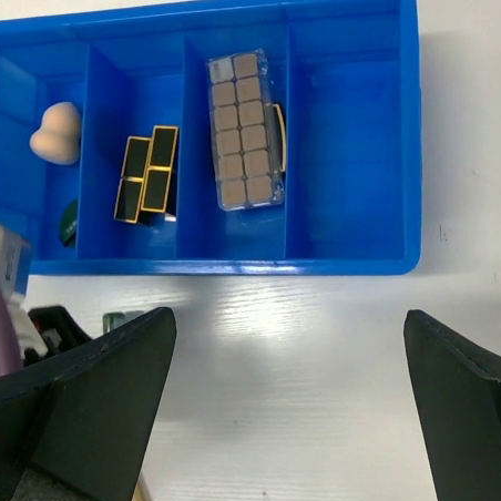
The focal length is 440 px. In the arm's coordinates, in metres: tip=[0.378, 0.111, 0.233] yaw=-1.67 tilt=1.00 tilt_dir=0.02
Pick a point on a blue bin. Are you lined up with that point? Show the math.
Blue bin: at (343, 55)
Where the gripper would land if lowered vertically: (343, 316)
Offset right in the image ≈ 0.003 m
Offset up in the image ≈ 0.214 m
Image right, in the arm's axes = (cos(yaw), sin(yaw)) = (cos(-1.67), sin(-1.67)) = (-0.099, -0.995)
Image up, in the arm's axes = (-sin(yaw), cos(yaw)) = (0.995, -0.099)
Move = offset right × image right + offset up × image up = 0.003 × (-0.099, -0.995) + 0.214 × (0.995, -0.099) = (0.213, -0.024) m
New position = tip + move = (0.378, 0.111) + (0.213, -0.024) = (0.591, 0.087) m
Length of the move = √(0.213² + (-0.024)²) = 0.214 m
Lined up (within 0.02 m)? 0.214 ≥ 0.02, so no
